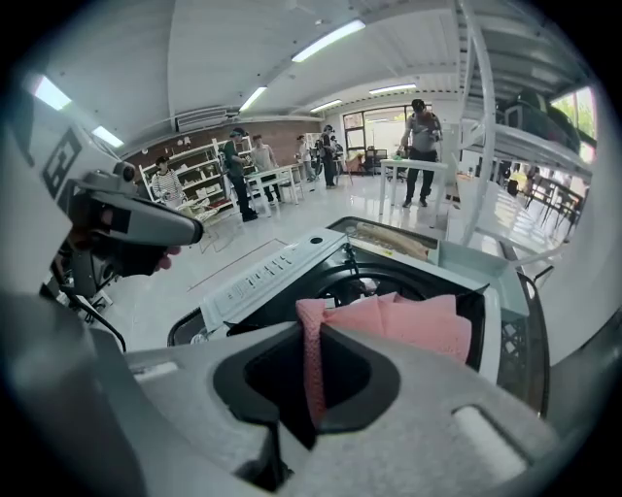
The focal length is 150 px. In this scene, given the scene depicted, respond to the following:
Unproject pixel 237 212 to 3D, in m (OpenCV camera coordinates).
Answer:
(-1.919, -0.964, 3.411)

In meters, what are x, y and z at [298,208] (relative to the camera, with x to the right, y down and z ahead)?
(-0.280, -0.822, 2.799)

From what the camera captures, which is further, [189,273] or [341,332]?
[189,273]

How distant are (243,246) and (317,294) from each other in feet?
6.550

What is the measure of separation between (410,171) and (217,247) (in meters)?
3.330

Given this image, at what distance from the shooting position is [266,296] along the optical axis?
171 millimetres

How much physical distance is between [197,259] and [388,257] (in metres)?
2.420

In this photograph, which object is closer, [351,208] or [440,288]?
[440,288]

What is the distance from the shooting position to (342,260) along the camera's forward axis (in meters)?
0.208

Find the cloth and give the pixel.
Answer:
(413,326)

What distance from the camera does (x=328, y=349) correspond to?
84mm

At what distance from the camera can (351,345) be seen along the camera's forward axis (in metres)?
0.070

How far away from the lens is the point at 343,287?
166 mm

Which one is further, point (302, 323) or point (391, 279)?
point (391, 279)

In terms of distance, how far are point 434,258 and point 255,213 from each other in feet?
10.015

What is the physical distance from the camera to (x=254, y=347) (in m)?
0.063

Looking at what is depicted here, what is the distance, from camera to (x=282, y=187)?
3196 mm

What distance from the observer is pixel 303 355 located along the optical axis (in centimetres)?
9.4
